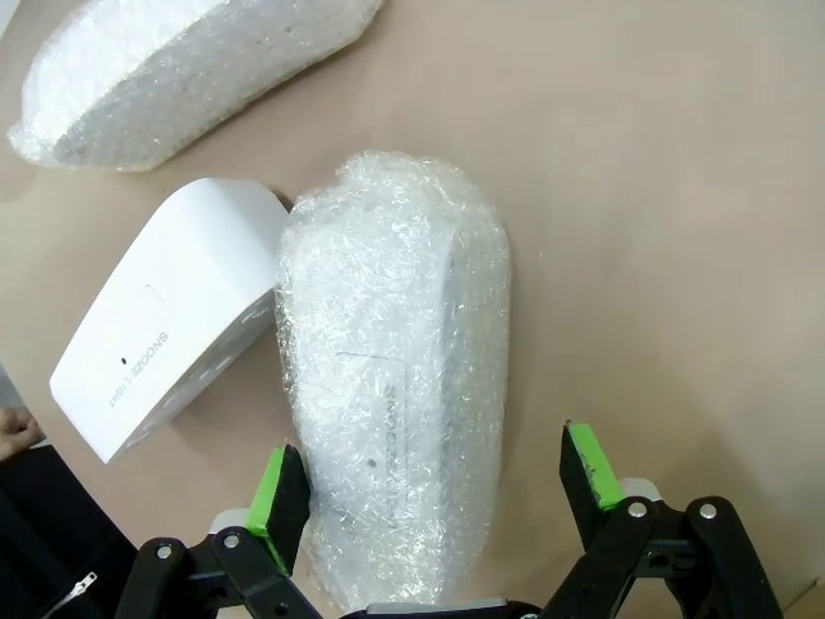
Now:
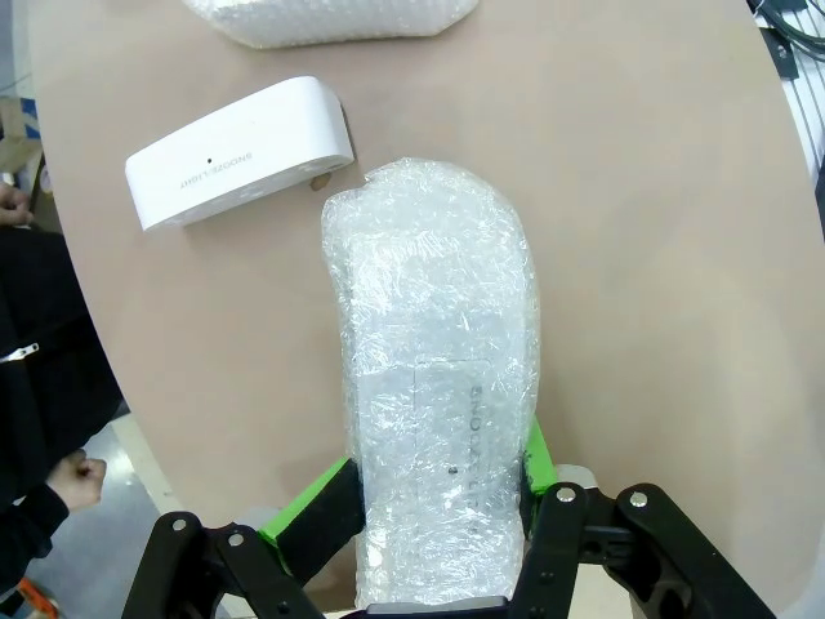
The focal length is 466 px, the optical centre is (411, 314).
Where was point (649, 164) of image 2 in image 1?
[725, 86]
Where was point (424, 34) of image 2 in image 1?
[344, 44]
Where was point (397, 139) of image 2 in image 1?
hidden
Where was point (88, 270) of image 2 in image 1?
[103, 493]
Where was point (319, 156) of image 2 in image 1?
[257, 296]
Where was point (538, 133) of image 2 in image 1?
[566, 107]
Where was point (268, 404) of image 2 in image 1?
hidden
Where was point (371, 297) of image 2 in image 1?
moved
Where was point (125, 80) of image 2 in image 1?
[41, 270]
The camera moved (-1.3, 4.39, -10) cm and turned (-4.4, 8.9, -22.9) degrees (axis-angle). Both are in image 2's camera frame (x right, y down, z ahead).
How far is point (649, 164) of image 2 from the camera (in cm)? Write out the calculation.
Match in image 1: (725, 86)
Lens distortion: too large to triangulate
Estimated depth ≈ 27.2 cm
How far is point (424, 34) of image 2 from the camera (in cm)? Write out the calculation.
Match in image 1: (344, 44)
Lens distortion: too large to triangulate
Estimated depth ≈ 25.9 cm
